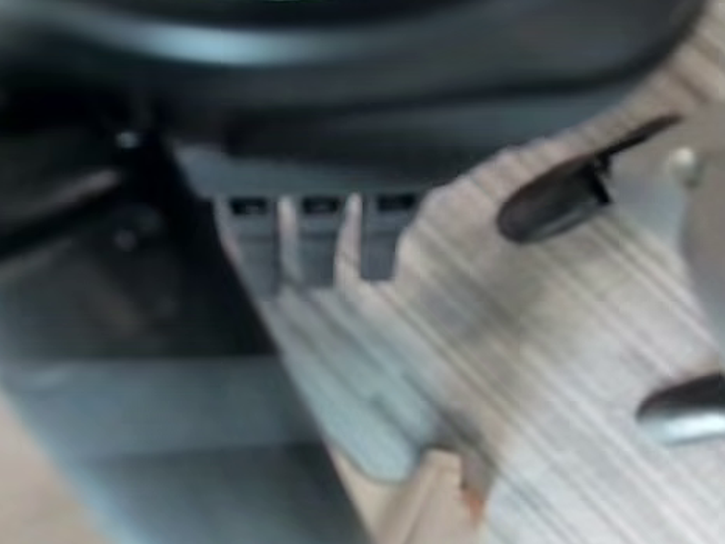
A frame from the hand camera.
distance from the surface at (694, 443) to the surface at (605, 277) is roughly 22.2 cm
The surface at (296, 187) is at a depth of 8.5 cm.
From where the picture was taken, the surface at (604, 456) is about 61.9 cm away.
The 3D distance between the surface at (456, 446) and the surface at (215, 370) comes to 69.9 cm.
